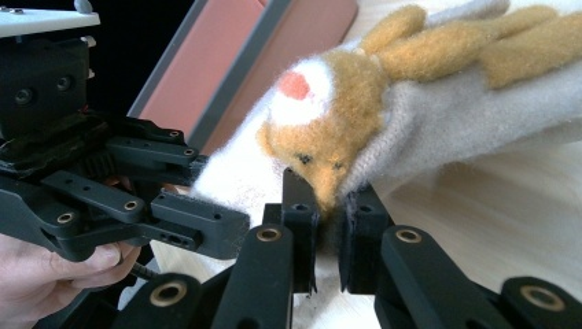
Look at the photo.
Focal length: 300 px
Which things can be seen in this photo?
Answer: Black grippers, a light grey fuzzy item with a tan felt animal on it, a pink and grey object, part of a hand, and a pale wooden surface.
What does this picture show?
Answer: Black robotic grippers are holding a fuzzy light grey item decorated with a tan felt animal, above a pale wooden surface, with a person's hand at the left.
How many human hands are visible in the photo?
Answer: One human hand is partly visible.
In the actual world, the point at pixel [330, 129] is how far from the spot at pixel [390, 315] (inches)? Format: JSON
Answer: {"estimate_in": 2.0}
